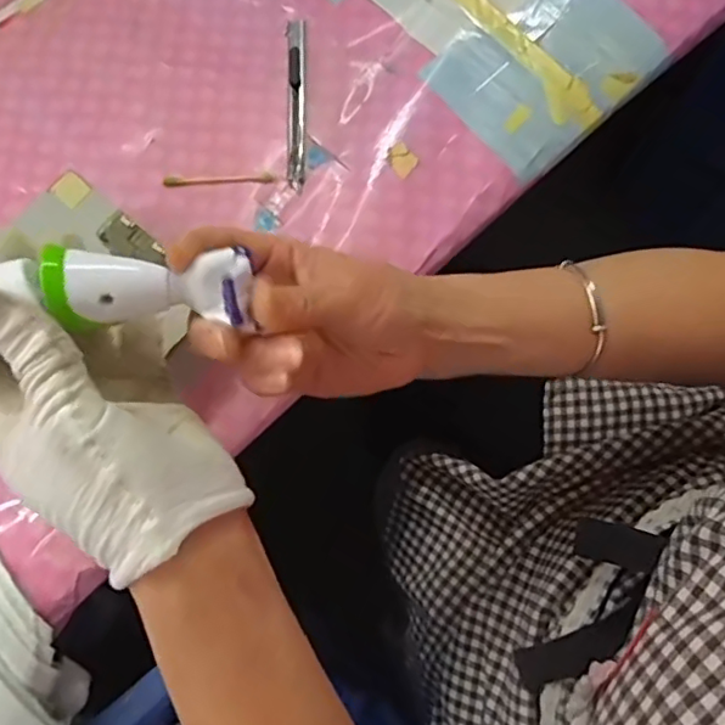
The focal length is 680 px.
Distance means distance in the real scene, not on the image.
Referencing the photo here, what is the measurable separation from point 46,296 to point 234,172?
224mm

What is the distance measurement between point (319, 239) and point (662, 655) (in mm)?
291

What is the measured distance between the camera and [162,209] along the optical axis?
44.4cm

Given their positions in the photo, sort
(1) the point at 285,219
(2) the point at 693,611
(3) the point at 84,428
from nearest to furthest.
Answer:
(3) the point at 84,428 → (2) the point at 693,611 → (1) the point at 285,219

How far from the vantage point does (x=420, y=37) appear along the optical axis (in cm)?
47.0

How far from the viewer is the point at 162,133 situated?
45.7cm

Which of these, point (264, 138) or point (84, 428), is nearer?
point (84, 428)

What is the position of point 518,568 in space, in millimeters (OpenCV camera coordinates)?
(116, 152, 501)

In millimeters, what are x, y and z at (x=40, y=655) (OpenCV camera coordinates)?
(-180, 164, 379)

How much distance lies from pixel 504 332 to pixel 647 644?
0.155 m

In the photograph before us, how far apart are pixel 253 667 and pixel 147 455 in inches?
3.51

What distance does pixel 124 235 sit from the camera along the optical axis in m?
0.373

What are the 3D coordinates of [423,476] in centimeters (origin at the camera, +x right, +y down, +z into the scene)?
(5.0, 9.3, 55.6)

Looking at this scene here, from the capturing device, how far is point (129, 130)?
1.496ft

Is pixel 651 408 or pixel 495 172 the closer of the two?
pixel 495 172

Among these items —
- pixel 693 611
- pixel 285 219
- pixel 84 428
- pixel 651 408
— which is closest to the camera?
pixel 84 428

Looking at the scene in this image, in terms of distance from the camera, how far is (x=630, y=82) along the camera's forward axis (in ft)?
1.510

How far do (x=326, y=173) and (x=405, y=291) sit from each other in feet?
0.524

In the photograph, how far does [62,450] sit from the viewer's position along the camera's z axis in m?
0.231

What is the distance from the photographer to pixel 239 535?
0.265 metres

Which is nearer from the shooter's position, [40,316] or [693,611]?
[40,316]

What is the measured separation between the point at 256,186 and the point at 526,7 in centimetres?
22.6

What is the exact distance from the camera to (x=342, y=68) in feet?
1.522
